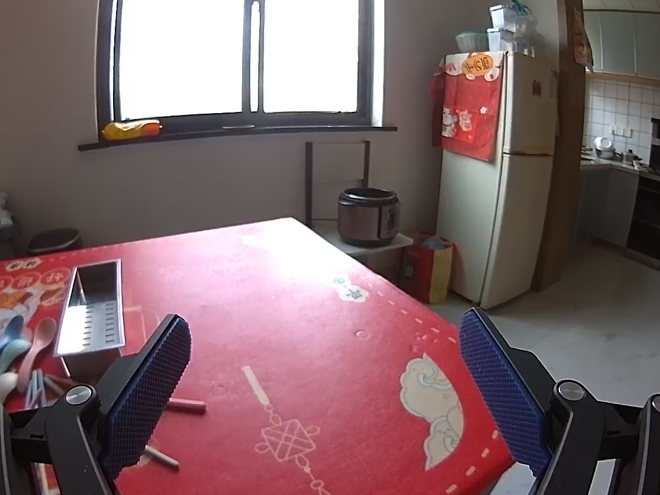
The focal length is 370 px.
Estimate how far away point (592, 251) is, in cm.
263.9
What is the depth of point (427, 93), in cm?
199.5
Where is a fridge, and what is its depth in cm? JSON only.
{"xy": [493, 206], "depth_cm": 169.4}
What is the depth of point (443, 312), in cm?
186.8
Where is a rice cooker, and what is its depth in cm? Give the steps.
Pixel: (368, 212)
Edges: (338, 217), (399, 217)
Span in the image = 399 − 338 = 61 px
True span ≈ 26.7 cm
Depth = focal length × true span / span in the image = 370 × 26.7 / 61 = 162.0 cm
